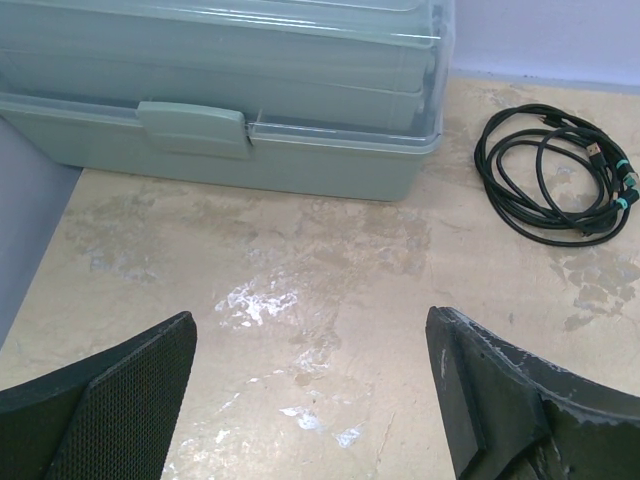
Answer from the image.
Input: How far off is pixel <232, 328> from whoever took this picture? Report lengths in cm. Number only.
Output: 41.1
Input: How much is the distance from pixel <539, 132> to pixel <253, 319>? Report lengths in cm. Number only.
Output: 40.4
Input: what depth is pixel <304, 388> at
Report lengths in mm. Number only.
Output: 384
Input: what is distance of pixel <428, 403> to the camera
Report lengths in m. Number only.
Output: 0.376
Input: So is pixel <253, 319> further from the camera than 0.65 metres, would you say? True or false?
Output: False.
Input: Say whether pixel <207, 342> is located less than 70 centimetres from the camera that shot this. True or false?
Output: True.
